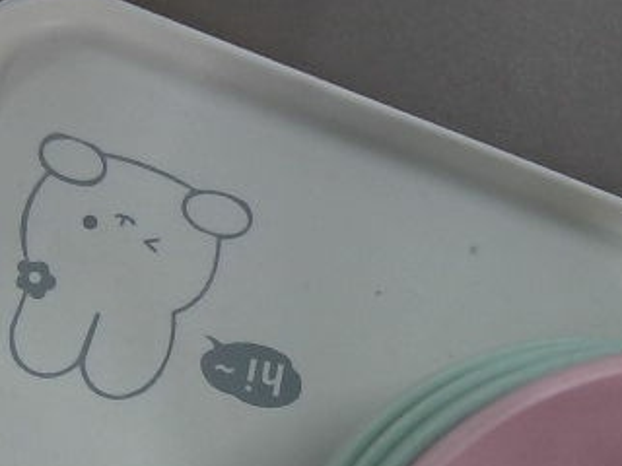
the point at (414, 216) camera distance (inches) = 10.0
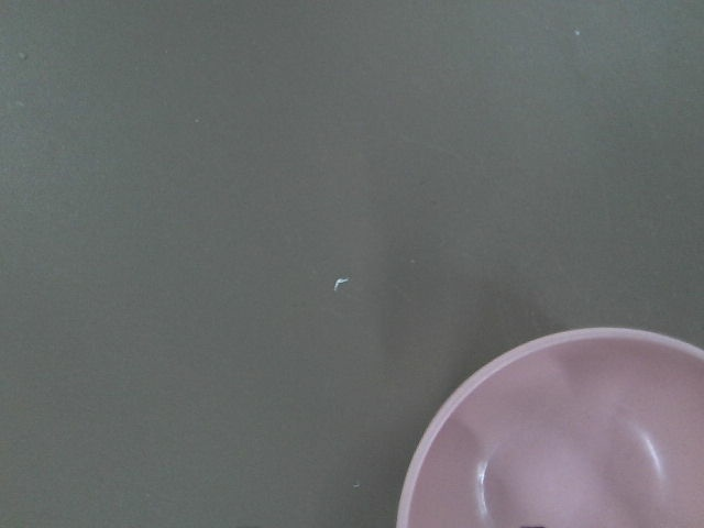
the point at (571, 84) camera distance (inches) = 8.9
